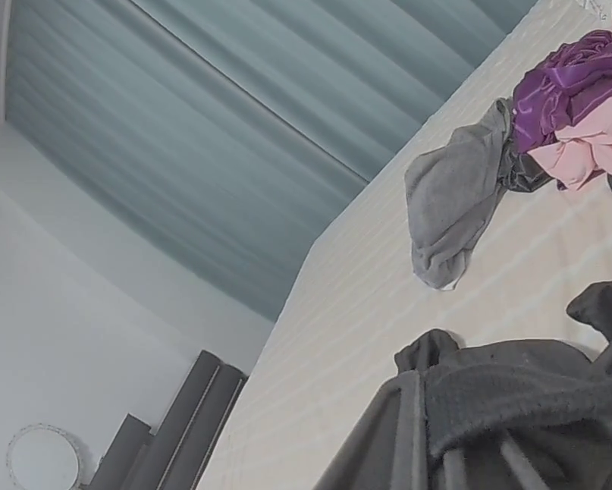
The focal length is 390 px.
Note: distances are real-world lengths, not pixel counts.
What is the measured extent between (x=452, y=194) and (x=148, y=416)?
113.44 inches

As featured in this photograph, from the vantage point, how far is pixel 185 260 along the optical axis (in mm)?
3044

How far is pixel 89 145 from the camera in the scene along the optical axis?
2.61 meters

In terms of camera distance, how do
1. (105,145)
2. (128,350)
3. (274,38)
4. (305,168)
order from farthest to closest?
1. (128,350)
2. (105,145)
3. (305,168)
4. (274,38)

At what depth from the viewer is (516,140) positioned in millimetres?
498

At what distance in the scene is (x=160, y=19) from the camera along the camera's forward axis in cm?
179.5

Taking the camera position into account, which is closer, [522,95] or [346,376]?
[522,95]

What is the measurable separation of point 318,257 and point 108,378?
81.27 inches

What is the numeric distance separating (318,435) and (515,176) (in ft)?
1.75

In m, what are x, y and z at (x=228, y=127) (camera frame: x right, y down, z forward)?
(-0.428, -0.606, 2.074)

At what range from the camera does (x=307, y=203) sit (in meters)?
2.23

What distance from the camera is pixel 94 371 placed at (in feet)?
9.00

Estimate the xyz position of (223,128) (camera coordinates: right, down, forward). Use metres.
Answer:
(-0.460, -0.606, 2.093)

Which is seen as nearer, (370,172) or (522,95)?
(522,95)

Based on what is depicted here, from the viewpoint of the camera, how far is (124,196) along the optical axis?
110.86 inches

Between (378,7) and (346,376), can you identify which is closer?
(346,376)

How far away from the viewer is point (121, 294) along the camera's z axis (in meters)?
2.79

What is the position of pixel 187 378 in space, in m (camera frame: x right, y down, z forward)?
(-0.828, 0.910, 2.741)

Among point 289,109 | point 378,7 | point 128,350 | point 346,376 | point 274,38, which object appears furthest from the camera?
point 128,350

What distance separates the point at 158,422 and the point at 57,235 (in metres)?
1.45

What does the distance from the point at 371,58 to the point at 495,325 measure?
4.774 ft

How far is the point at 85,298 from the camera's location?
295.0cm

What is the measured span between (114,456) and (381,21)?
9.089 feet
